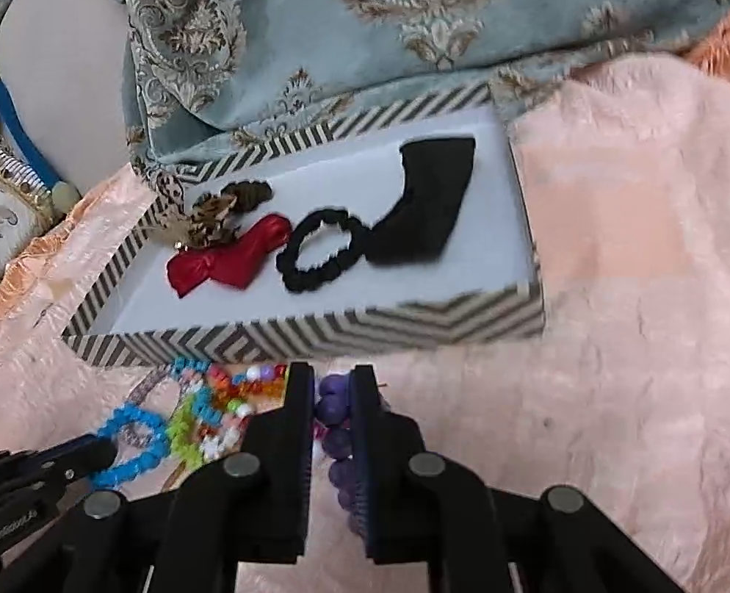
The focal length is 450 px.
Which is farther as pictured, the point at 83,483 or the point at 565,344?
the point at 83,483

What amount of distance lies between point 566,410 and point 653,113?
0.772 feet

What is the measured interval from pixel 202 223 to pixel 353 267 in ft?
0.445

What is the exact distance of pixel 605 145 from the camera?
0.903 ft

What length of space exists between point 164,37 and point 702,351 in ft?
2.012

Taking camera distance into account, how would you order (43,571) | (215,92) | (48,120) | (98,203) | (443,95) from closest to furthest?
(43,571), (443,95), (215,92), (98,203), (48,120)

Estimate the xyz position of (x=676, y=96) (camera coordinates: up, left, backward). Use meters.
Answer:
(0.137, -0.231, -0.246)

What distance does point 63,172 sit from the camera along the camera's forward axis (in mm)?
794

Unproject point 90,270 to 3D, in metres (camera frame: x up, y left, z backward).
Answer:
(0.027, 0.326, -0.466)

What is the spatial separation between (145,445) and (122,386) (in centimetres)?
7.2

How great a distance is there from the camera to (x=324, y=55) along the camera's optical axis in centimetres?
43.5

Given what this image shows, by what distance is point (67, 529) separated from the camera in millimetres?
54

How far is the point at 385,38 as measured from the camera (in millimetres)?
400

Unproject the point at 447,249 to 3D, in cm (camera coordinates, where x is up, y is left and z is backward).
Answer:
(2.7, -4.9, -26.3)

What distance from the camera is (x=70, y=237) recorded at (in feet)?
1.819

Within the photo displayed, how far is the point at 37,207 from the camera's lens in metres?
0.748

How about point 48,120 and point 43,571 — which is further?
point 48,120

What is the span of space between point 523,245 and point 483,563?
8.27 inches

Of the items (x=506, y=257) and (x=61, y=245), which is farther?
(x=61, y=245)

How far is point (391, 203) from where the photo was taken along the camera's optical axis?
1.037 feet

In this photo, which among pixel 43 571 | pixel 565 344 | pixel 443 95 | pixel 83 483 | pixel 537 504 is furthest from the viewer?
pixel 443 95

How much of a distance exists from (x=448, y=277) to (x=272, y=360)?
0.354 feet

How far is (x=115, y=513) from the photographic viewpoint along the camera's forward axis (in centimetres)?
6.0
